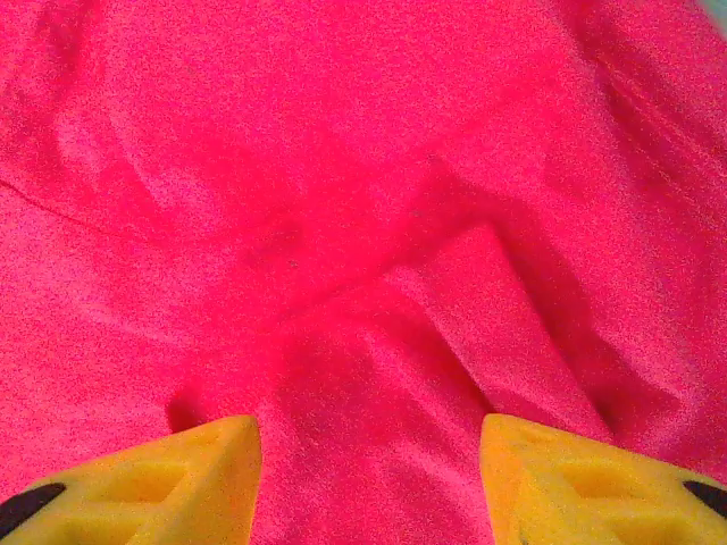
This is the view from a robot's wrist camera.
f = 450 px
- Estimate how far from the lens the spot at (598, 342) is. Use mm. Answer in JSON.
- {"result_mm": 116}
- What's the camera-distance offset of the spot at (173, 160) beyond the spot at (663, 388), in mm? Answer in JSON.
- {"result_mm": 21}
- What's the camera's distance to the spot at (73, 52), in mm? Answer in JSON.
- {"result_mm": 137}
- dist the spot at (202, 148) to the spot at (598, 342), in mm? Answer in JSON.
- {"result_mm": 124}
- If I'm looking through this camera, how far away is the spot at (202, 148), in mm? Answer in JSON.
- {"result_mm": 132}
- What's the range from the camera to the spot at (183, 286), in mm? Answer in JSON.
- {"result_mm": 142}
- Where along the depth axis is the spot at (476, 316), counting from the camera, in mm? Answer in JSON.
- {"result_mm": 122}
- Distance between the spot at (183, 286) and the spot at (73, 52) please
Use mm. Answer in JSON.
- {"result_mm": 80}
